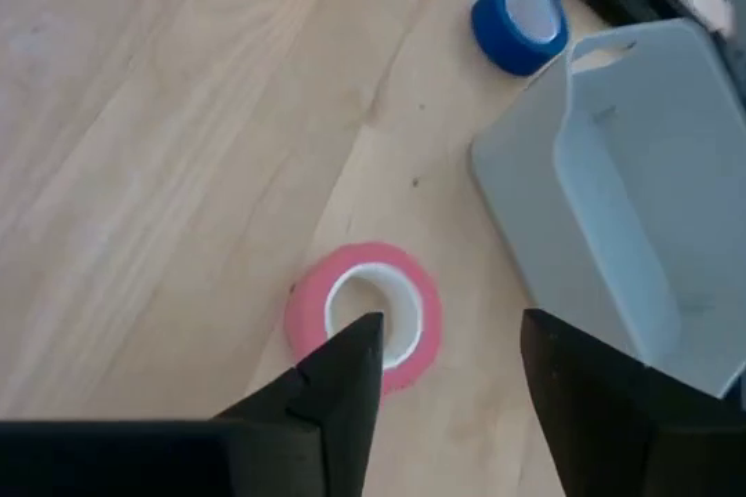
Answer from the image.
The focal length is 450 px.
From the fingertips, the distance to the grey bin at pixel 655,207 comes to 254 mm.
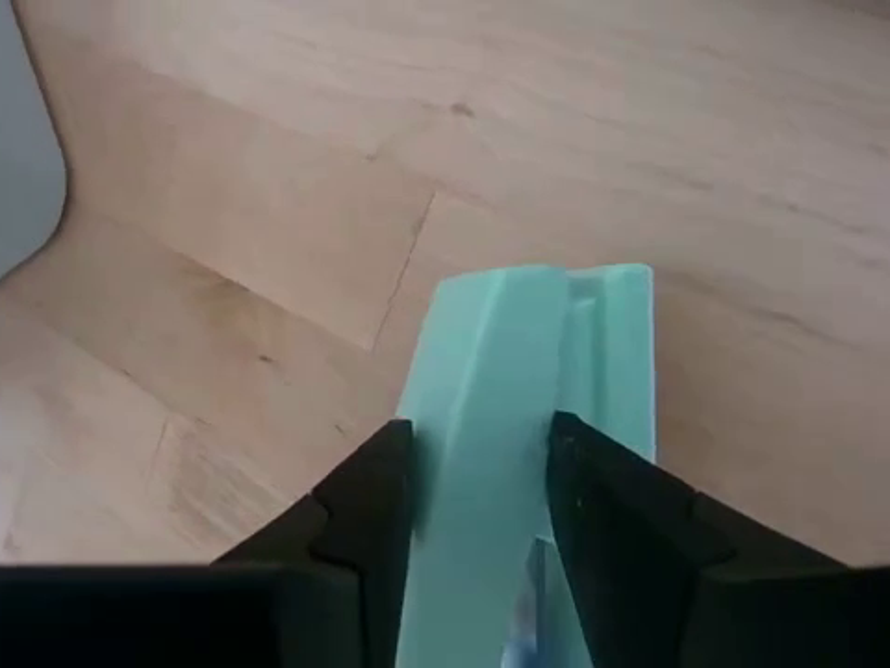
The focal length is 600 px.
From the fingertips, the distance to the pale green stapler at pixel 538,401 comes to 13 mm.
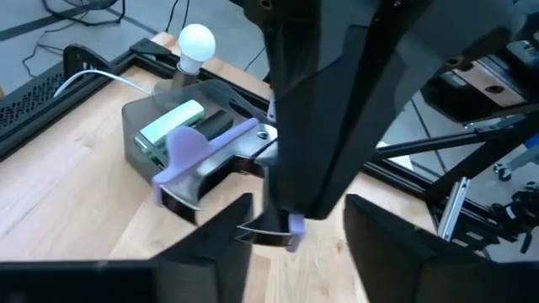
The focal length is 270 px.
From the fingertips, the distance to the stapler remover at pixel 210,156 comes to 41 mm.
